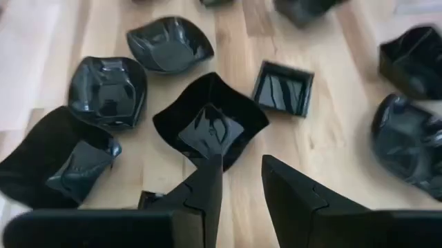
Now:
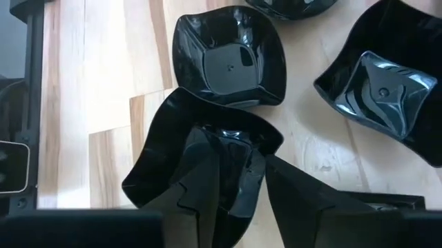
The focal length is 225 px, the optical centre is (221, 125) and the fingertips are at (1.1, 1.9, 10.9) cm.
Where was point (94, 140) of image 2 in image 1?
out of view
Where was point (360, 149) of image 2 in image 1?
[187, 170]
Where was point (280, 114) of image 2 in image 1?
[140, 137]
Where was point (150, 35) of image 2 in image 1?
[65, 65]
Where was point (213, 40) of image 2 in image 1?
[108, 77]
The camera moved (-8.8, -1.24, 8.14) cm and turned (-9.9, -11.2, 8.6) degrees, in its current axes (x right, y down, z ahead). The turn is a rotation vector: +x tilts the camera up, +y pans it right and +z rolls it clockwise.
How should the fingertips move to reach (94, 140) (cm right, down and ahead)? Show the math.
Match in image 1: out of view, so can't triangulate
Depth by eye ≈ 22.3 cm
Right of the camera = (x - centre x) * depth / focal length = (94 - 221) * 22.3 / 225 = -12.6 cm
Down from the camera = (y - centre y) * depth / focal length = (140 - 125) * 22.3 / 225 = 1.5 cm
Offset = (right, down, depth) - fingertips = (-12.6, 1.5, 22.3) - (1.1, 1.9, 10.9) = (-13.7, -0.4, 11.4) cm
Between the fingers? no
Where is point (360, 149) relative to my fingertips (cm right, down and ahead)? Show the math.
Match in image 1: (187, 170)
Lens distortion: small
Corrected for the turn = (187, 170) rotated by (9.9, 11.2, -8.6) degrees = (235, 132)
Parallax in x = 235 - 360 = -125 px
Pixels from centre = 235 - 221 = 14 px
Depth = (focal length * move right - pixels from centre * move ahead) / parallax = (225 * (-8.8) - 14 * 8.14) / (-125) = (-1980 - 113.96) / (-125) = -2093.96 / (-125) = 16.8 cm
Right of the camera ≈ 10.6 cm
Down from the camera ≈ 1.8 cm
Offset = (right, down, depth) - fingertips = (10.6, 1.8, 16.8) - (1.1, 1.9, 10.9) = (9.5, -0.1, 5.9) cm
Between the fingers? no
